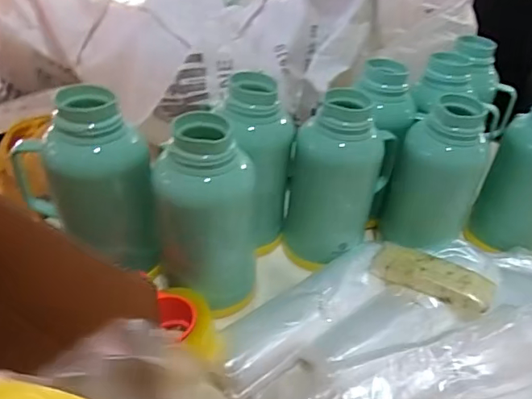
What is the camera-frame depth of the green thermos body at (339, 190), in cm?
74.1
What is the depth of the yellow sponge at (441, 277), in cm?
69.9
